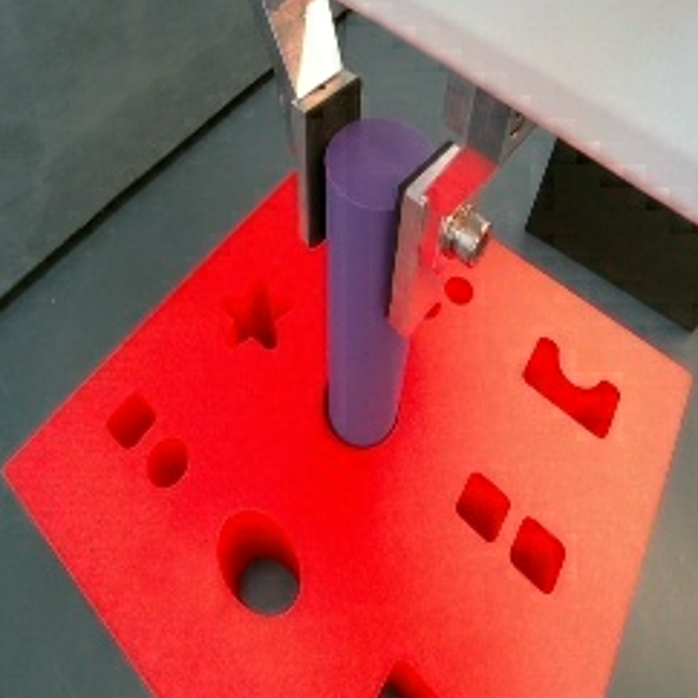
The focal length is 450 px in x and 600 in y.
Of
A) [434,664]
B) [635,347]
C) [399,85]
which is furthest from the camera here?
[399,85]

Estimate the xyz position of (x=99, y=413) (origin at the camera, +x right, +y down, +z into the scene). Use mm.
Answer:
(-114, 22, 202)

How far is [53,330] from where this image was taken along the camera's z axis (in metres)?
0.281

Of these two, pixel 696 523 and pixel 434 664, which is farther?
pixel 696 523

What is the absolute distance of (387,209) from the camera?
12.3 centimetres

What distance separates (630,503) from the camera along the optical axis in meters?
0.193

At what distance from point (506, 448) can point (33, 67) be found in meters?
0.341

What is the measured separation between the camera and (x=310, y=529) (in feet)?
0.600

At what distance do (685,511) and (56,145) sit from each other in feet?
1.375

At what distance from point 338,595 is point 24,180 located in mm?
286

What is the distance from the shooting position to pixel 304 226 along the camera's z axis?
0.481ft

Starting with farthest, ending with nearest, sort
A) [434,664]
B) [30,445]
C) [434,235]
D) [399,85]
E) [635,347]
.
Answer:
[399,85] → [635,347] → [30,445] → [434,664] → [434,235]

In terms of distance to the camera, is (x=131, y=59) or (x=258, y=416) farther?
(x=131, y=59)

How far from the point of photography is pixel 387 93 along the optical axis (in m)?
0.405

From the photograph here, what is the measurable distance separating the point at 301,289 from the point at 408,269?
4.80 inches

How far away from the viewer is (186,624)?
0.165m

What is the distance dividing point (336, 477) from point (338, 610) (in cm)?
4.0

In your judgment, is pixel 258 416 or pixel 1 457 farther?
pixel 1 457

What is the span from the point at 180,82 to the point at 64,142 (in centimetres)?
9.6

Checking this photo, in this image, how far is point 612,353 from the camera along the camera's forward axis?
227 millimetres

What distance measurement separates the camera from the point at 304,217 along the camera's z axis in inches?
5.70

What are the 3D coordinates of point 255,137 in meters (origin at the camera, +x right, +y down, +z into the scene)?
(-0.078, -0.132, 0.373)

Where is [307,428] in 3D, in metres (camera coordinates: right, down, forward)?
(-0.019, 0.027, 0.203)
